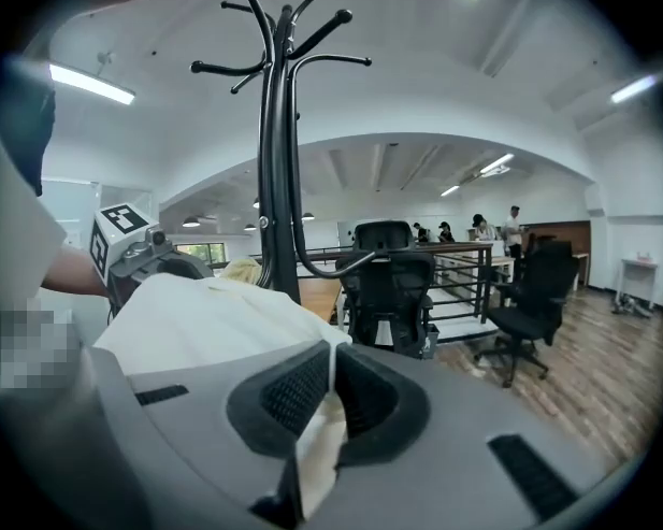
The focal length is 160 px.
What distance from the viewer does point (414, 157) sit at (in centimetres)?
376.0

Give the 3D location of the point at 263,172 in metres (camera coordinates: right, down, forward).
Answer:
(-0.077, -0.104, 0.161)

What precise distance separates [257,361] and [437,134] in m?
2.115

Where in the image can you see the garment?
[213,320]

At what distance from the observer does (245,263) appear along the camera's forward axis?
0.804 feet

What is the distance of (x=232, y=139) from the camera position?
60.97 inches

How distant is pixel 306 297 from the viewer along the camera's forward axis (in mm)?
1004

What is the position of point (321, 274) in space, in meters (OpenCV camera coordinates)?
(-0.013, 0.013, 0.214)

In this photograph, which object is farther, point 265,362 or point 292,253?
point 292,253

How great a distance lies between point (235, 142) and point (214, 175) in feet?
1.653

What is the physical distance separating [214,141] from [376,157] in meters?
3.999

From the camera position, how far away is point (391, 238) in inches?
30.62

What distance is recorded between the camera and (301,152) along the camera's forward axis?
155.2 centimetres

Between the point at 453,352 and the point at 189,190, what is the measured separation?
12.798ft

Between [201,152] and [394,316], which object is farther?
[201,152]

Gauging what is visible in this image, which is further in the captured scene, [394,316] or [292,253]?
[394,316]

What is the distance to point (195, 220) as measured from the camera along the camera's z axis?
395.3 cm

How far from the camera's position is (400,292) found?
798mm
